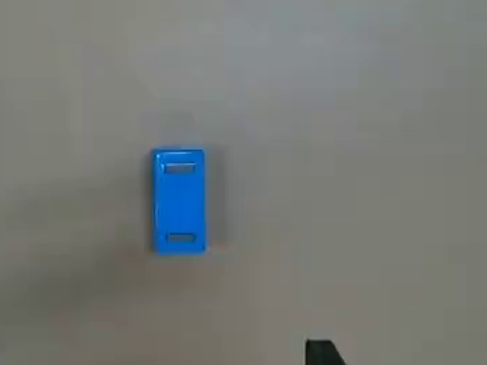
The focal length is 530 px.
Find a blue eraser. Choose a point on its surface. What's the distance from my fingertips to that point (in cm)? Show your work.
Where the fingertips would meet: at (153, 345), depth ≈ 15.6 cm
Blue eraser: at (179, 166), depth ≈ 54.0 cm
Forward = object depth − fingertip depth = 54.0 − 15.6 = 38.4 cm
Right of the fingertips ≈ 0.5 cm
Down from the fingertips ≈ -4.7 cm
Distance = √(forward² + right² + down²) = √(38.4² + 0.5² + (-4.7)²) = 38.7 cm
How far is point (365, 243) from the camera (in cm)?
57.8
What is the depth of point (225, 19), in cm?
55.7
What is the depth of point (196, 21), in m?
0.558
